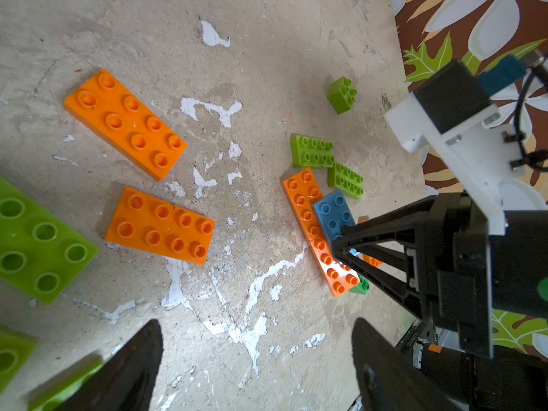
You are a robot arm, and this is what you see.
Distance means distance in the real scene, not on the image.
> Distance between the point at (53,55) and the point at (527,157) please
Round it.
Around 11 inches, point to point.
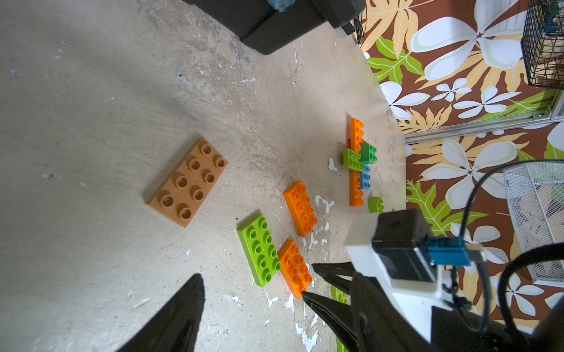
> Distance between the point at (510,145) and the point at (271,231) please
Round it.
Around 35 inches, point to point.
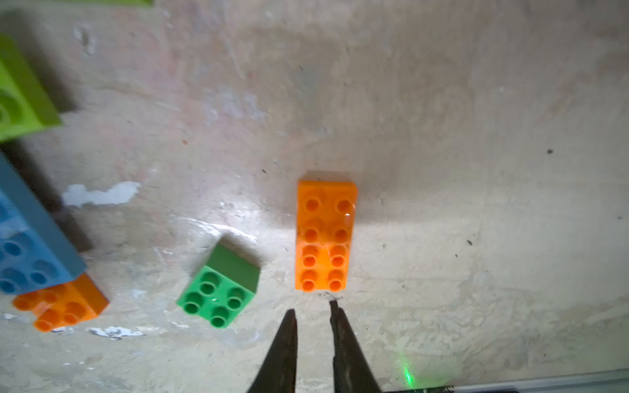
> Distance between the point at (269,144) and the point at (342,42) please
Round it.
Around 2 inches, point to point.
